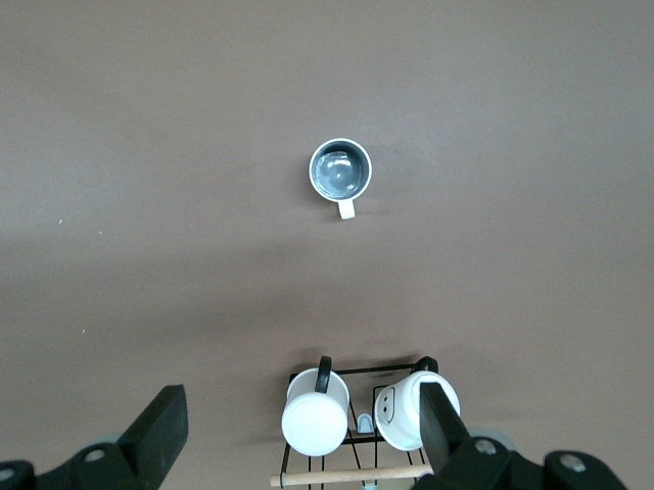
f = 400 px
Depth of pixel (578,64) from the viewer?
58.1 cm

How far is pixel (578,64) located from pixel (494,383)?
51.7 cm

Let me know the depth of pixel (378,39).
58.1 cm

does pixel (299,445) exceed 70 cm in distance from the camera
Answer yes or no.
no

